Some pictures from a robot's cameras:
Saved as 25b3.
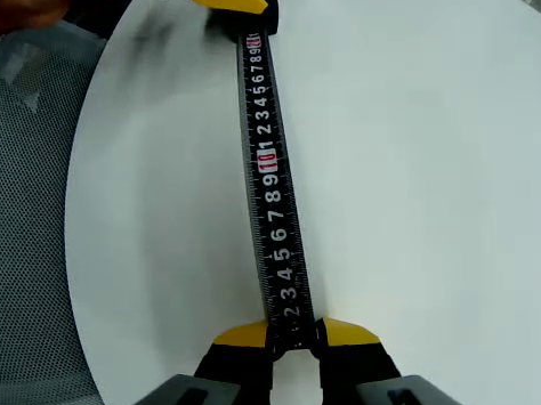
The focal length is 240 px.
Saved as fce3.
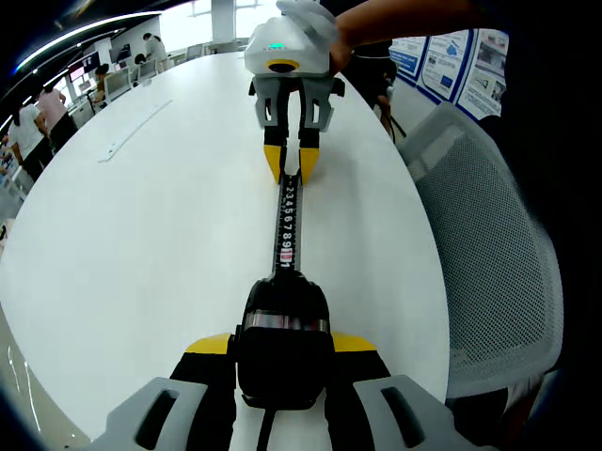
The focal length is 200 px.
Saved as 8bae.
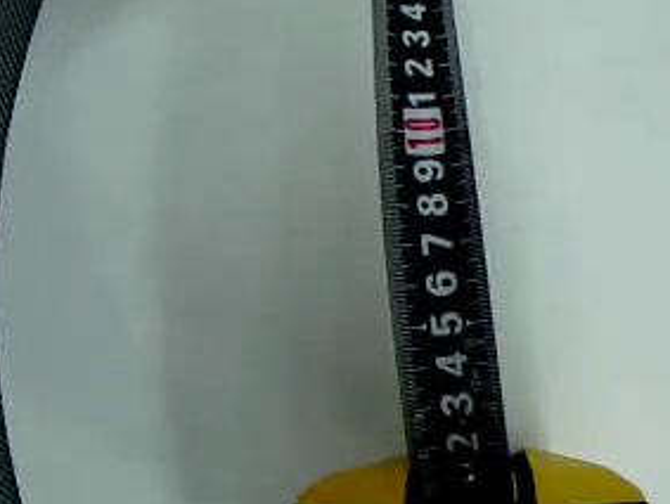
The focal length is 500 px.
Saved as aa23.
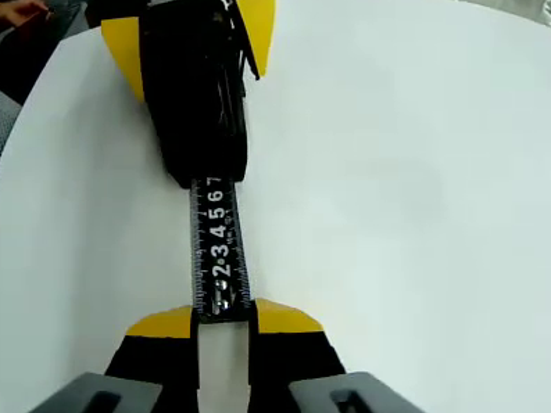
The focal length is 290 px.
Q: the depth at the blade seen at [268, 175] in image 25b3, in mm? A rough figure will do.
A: 120 mm
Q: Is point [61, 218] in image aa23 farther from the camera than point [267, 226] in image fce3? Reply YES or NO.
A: NO
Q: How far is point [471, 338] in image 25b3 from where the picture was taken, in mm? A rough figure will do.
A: 101 mm
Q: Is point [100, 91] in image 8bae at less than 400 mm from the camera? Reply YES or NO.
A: YES
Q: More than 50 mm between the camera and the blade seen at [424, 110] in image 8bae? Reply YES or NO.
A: YES
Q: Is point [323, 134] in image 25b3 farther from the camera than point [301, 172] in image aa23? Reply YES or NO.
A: NO
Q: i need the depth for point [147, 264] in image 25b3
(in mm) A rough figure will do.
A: 143 mm
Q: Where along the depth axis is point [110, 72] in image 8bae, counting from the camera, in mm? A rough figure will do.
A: 183 mm
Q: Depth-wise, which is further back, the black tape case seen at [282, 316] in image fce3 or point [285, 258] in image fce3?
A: Point [285, 258] in image fce3
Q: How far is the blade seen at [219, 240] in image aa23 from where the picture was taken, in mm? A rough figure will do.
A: 135 mm
